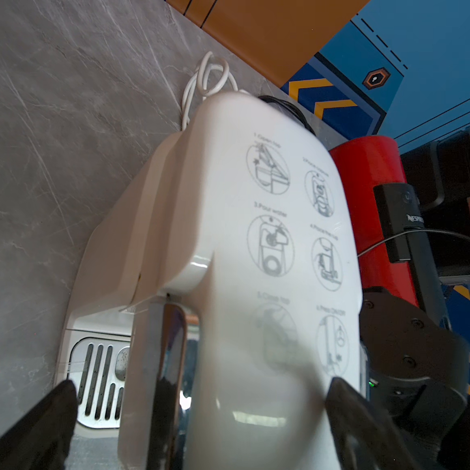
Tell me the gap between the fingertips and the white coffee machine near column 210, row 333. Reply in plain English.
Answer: Straight-line range from the fingertips to the white coffee machine near column 210, row 333: 25 millimeters.
